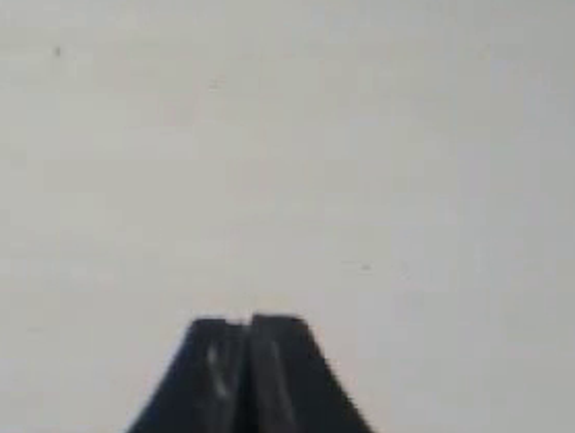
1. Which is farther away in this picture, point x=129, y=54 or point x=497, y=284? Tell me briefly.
Point x=129, y=54 is more distant.
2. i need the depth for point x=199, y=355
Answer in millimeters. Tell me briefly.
It's about 106 millimetres away.
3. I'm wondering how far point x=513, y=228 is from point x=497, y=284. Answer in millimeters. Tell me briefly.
roughly 36 millimetres
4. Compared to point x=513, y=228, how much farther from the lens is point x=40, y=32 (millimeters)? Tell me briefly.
Just about 100 millimetres.
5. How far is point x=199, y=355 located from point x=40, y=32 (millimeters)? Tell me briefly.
Just about 456 millimetres.
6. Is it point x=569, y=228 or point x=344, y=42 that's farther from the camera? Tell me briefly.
Point x=344, y=42 is more distant.
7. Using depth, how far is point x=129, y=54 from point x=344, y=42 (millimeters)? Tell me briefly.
About 116 millimetres.
